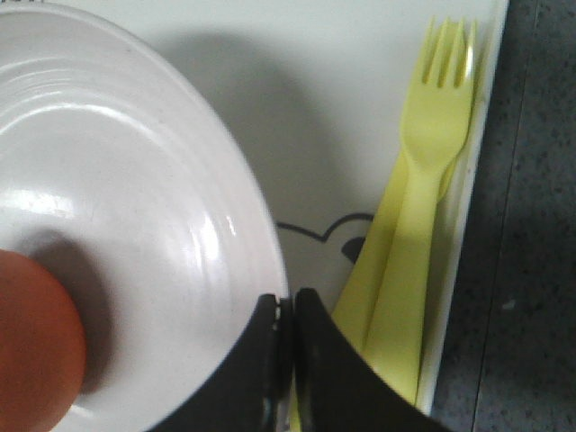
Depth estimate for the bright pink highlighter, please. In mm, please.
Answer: no bright pink highlighter in view
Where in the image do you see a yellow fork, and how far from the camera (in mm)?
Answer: (424, 215), 168 millimeters
